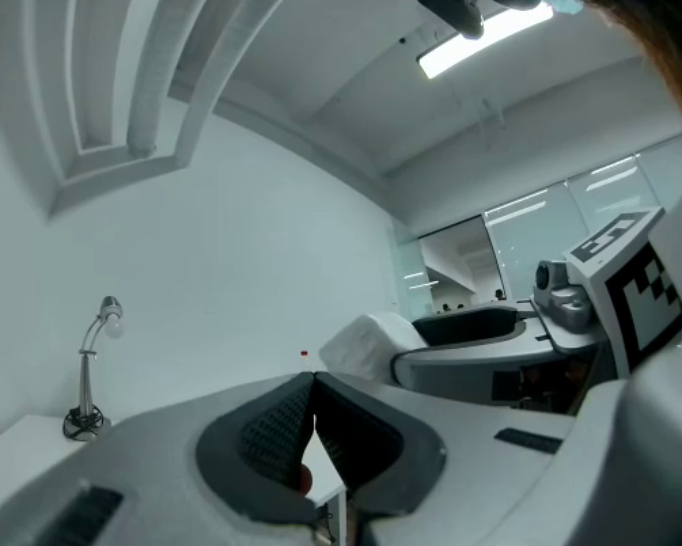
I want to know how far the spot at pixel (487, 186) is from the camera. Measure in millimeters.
The depth is 2258 mm.
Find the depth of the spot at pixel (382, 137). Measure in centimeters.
I'd estimate 244.2 cm.
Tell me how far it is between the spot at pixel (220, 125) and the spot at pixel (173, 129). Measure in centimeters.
That's roughly 32.2 cm.
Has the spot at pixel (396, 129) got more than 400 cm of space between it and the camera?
No.
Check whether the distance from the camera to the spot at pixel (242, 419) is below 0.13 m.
Yes.
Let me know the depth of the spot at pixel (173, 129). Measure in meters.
0.742 m or so.
